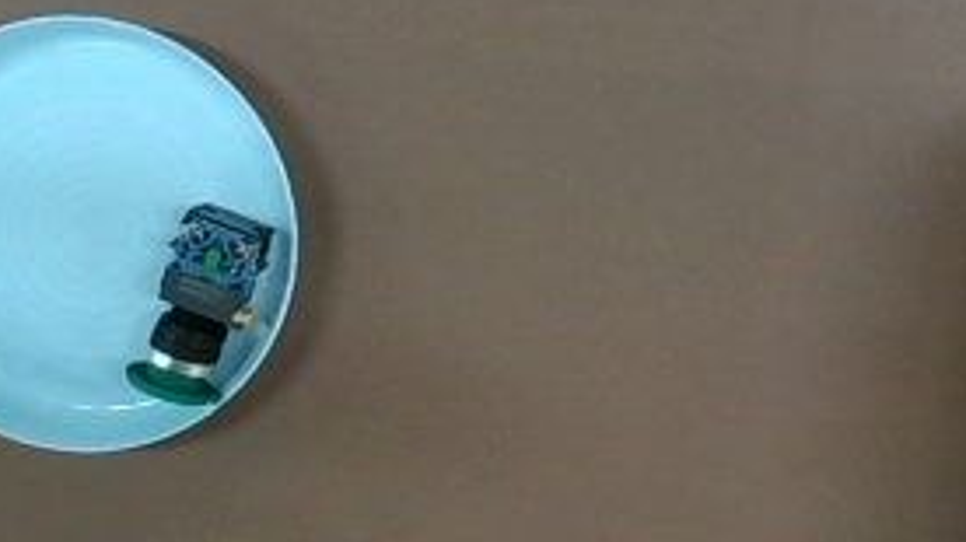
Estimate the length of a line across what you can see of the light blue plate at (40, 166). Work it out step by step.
Physical size ≈ 18.3 cm
Edges: (78, 19), (78, 449)
Size in pixels = 449 - 19 = 430 px
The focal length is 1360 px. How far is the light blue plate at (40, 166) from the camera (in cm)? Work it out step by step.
Distance from the camera = focal length * physical size / size in pixels = 1360 * 18.3 / 430 = 57.9 cm
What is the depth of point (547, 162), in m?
0.578
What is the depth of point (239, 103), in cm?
56.4
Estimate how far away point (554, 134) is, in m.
0.577
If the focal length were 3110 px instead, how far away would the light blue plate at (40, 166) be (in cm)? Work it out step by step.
Distance from the camera = focal length * physical size / size in pixels = 3110 * 18.3 / 430 = 132.4 cm
